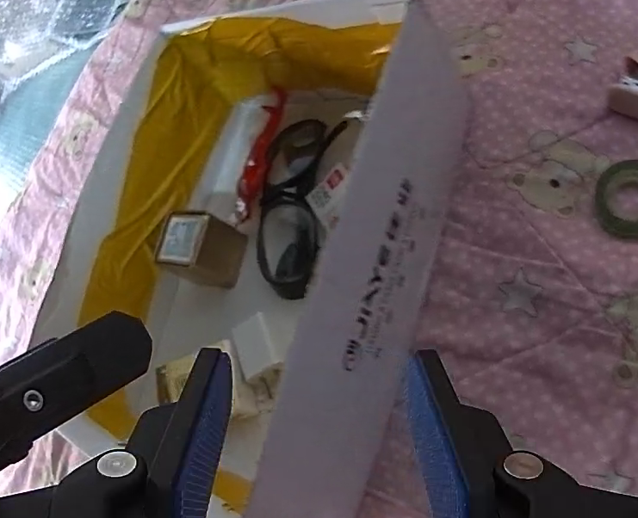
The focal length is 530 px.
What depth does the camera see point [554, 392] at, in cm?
27.5cm
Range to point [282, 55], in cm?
37.6cm
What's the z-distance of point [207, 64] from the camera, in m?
0.424m
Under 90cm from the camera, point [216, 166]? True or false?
true
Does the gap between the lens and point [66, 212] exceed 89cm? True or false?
false
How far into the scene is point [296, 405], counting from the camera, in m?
0.230m
